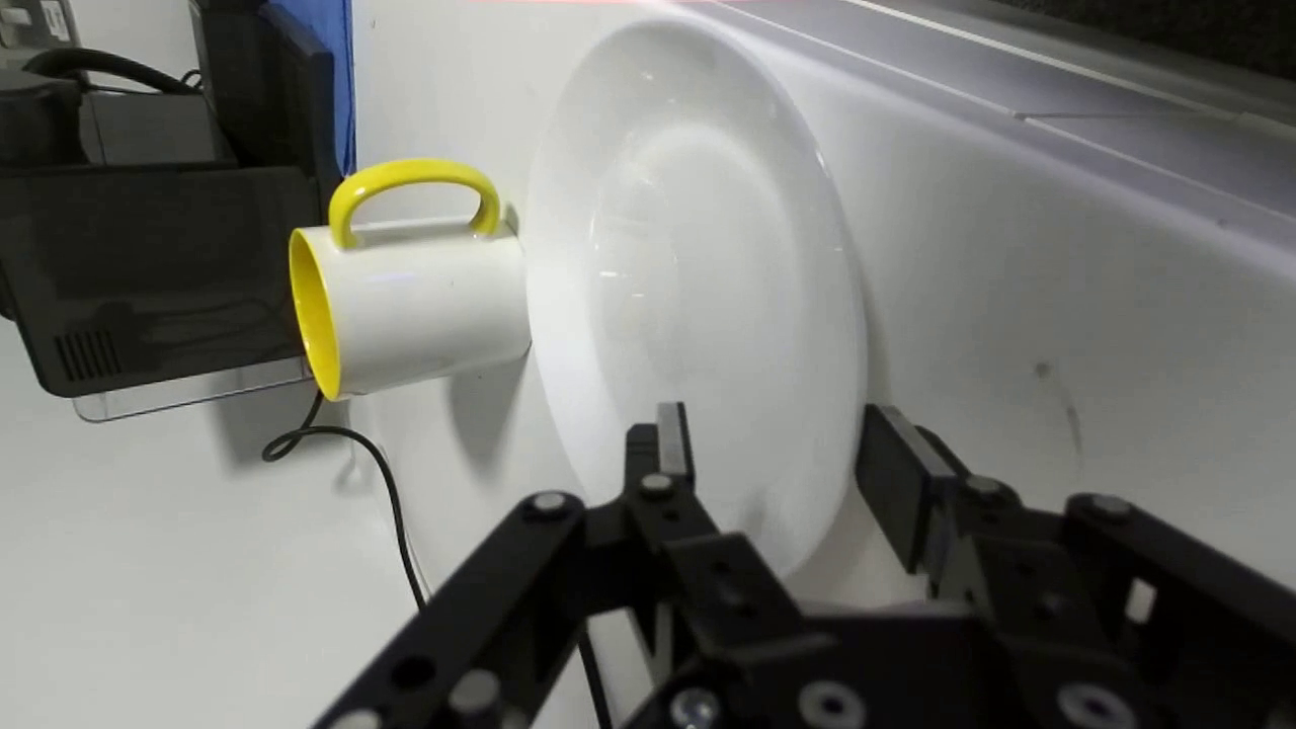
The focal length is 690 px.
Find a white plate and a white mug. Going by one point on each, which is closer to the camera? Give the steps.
White plate: at (718, 273), depth ≈ 23.1 cm
White mug: at (430, 305), depth ≈ 31.0 cm
Compare the depths: 23.1 < 31.0
Closer to the camera: white plate
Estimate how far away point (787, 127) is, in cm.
18.9
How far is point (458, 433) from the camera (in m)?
0.49
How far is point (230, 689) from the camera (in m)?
0.59
